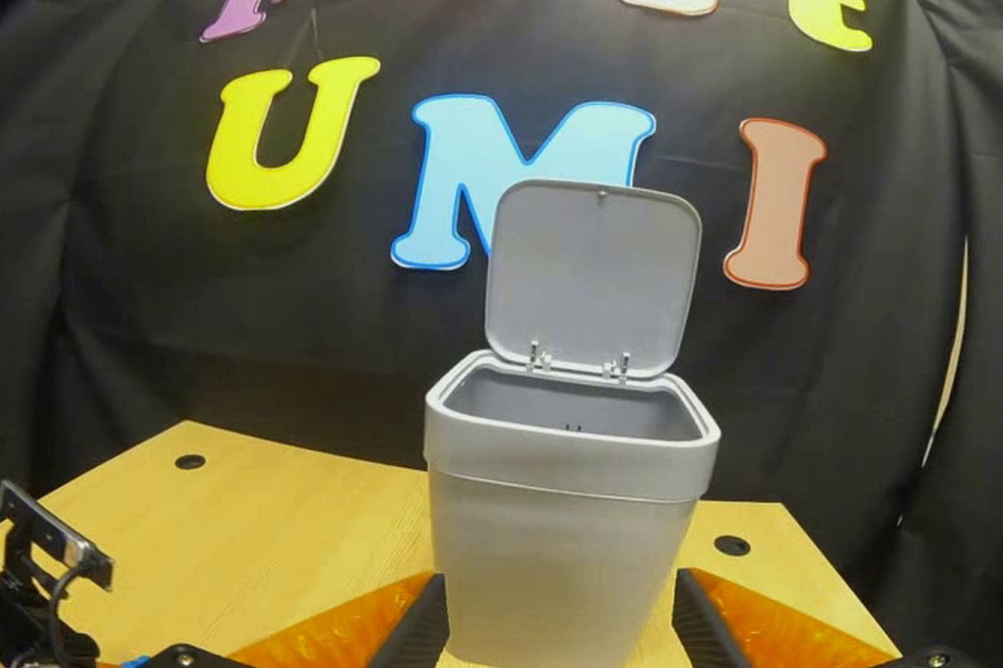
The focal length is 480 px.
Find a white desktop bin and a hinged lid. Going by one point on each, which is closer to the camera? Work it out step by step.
White desktop bin: at (535, 551), depth ~ 29.9 cm
Hinged lid: at (595, 243), depth ~ 40.0 cm
Depths: 29.9 < 40.0
Closer: white desktop bin
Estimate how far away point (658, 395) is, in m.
0.441
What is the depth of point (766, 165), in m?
0.570
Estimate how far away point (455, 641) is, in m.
0.341
